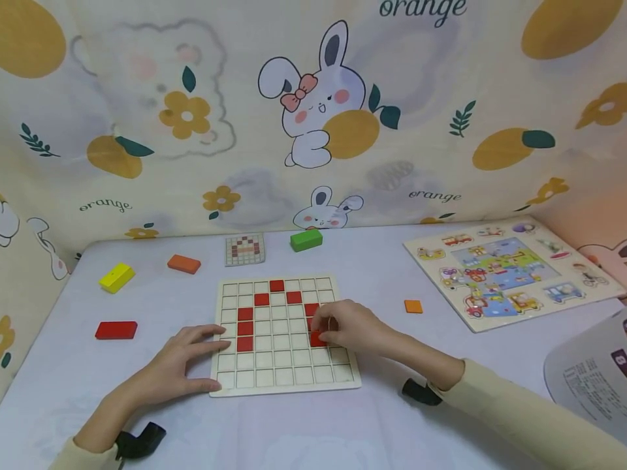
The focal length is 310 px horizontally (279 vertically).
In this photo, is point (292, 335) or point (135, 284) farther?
point (135, 284)

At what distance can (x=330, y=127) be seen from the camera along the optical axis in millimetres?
487

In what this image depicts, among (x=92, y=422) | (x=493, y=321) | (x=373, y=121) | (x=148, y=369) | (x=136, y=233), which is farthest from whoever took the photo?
(x=136, y=233)

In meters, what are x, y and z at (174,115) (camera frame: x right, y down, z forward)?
(-0.192, -0.183, 0.410)

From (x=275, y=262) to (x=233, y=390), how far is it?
0.264 m

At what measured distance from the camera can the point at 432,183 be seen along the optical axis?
2.002 feet

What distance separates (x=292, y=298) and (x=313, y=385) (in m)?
0.159

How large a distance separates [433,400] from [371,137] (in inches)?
16.58

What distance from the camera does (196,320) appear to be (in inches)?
20.39

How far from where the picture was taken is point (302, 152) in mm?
513

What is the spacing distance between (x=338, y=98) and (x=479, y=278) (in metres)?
0.430

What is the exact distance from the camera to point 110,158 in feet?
1.483

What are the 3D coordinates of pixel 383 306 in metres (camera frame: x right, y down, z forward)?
(0.118, 0.137, 0.563)

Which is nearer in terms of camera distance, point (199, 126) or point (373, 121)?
point (199, 126)

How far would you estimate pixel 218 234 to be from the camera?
665mm

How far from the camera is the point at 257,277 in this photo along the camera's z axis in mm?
590

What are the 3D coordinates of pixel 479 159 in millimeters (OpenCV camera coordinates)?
(274, -140, 563)

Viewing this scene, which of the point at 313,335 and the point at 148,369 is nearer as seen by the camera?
the point at 148,369

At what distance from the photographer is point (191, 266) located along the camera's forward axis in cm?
58.8

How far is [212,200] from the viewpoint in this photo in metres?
0.563

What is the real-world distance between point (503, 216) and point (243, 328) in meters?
0.611

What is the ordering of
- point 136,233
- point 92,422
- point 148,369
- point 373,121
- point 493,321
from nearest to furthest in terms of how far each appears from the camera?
point 92,422 → point 148,369 → point 373,121 → point 493,321 → point 136,233

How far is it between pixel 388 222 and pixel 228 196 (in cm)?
35.2
